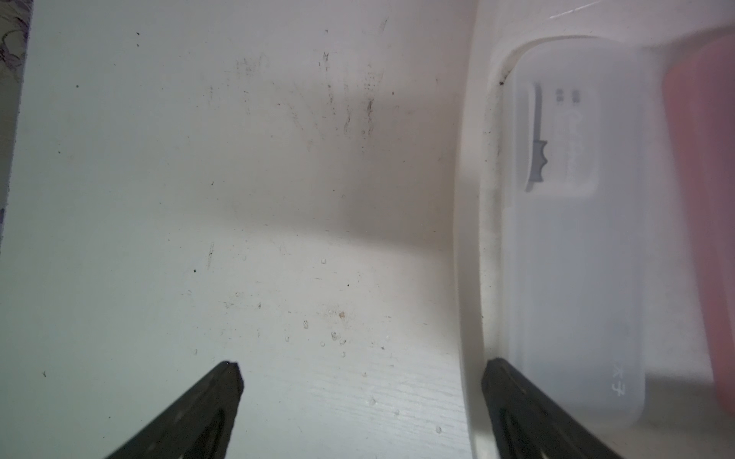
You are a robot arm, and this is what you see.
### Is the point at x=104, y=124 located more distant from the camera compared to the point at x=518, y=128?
Yes.

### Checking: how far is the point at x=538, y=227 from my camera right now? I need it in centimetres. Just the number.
16.5

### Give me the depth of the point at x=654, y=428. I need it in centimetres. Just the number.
15.7

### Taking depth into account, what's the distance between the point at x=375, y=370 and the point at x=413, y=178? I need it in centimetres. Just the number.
12.9

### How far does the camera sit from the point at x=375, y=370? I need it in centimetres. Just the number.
18.1

